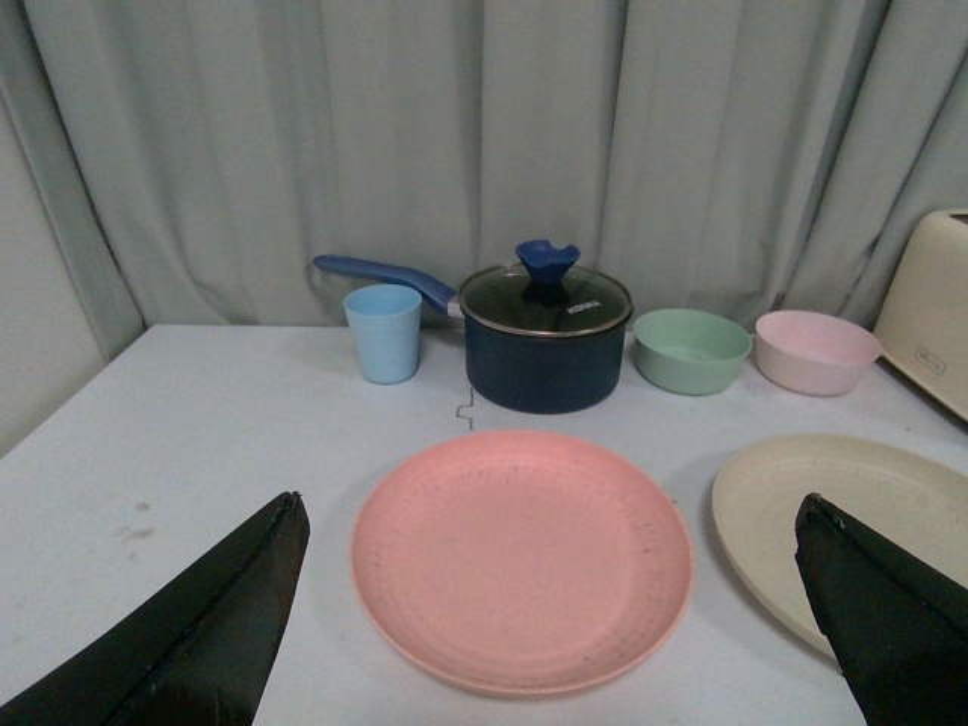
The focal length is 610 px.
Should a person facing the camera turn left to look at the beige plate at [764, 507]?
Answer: yes
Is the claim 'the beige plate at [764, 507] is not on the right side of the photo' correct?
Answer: no
